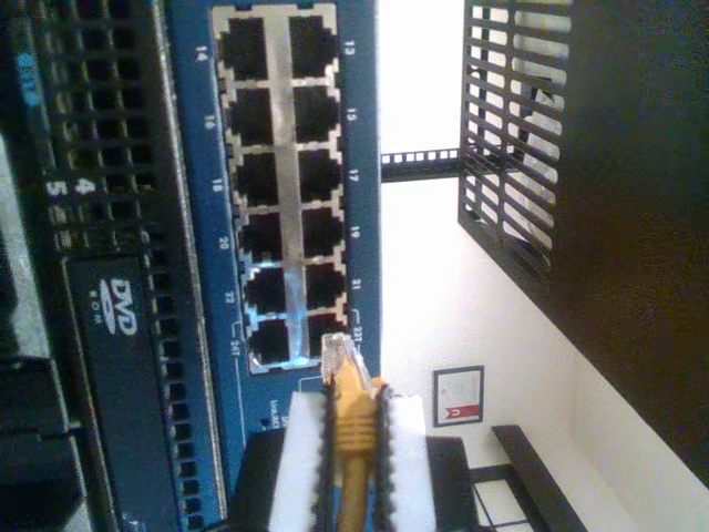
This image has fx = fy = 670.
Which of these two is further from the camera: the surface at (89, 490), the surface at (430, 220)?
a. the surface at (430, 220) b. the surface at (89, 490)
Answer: a. the surface at (430, 220)
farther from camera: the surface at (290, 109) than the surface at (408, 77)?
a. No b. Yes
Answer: a. No
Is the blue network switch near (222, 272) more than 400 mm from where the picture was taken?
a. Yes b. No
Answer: b. No
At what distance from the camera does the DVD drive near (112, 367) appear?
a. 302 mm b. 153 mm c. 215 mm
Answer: b. 153 mm
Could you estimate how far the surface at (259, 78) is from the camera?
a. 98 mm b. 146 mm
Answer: b. 146 mm
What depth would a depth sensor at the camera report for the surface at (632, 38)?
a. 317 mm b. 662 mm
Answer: a. 317 mm
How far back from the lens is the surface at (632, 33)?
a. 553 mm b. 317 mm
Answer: b. 317 mm
